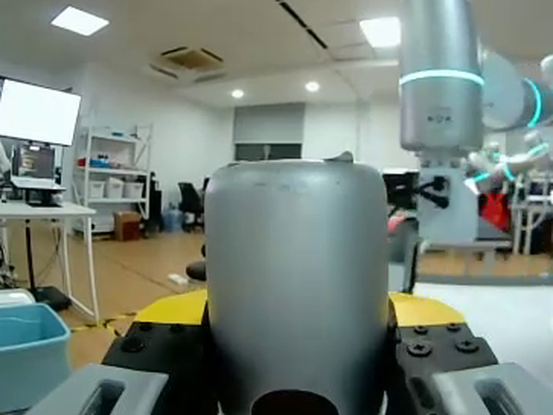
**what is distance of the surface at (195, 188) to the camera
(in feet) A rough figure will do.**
About 19 feet

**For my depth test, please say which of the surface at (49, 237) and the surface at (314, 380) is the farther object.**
The surface at (49, 237)

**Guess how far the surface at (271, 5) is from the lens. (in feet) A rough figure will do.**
About 9 feet

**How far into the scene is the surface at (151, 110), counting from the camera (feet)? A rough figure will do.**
About 16 feet

